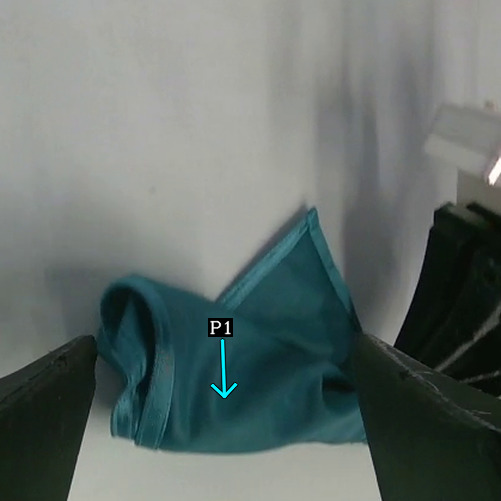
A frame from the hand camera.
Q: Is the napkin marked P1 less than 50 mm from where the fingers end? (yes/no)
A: no
